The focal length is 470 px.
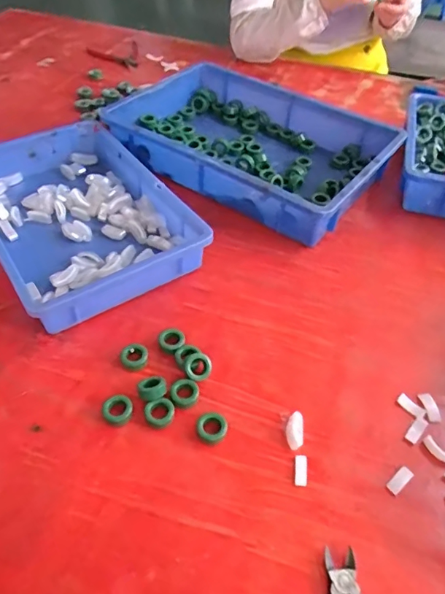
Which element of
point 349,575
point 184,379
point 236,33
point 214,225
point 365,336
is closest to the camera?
point 349,575

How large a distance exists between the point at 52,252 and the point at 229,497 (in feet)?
1.365

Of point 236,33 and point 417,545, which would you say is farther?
point 236,33

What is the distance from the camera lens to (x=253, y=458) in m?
0.474

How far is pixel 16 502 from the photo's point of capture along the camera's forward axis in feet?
1.420

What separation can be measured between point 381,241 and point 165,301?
0.361 m

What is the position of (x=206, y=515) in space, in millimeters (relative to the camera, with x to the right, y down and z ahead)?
(-15, 202, 437)

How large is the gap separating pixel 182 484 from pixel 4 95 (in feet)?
2.943

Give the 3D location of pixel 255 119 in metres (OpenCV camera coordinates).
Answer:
(0.064, -0.340, 0.905)

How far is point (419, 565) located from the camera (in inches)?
16.42

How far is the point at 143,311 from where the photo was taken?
0.599 meters

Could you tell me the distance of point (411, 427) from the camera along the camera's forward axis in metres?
0.493

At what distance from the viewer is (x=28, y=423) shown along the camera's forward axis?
0.485m

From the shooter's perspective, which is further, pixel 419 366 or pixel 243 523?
pixel 419 366

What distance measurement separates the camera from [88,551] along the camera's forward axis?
1.352 ft

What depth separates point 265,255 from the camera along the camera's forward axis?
0.695 m

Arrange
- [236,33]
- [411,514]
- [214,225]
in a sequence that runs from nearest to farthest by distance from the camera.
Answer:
[411,514] < [214,225] < [236,33]

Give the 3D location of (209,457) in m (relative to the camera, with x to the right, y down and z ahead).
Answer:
(-0.013, 0.162, 0.474)

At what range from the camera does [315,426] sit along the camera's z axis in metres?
0.500

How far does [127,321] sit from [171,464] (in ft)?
0.628

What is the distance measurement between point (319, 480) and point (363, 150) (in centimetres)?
59.9

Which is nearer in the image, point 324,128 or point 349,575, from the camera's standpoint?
point 349,575

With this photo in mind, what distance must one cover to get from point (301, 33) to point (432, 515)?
941 mm
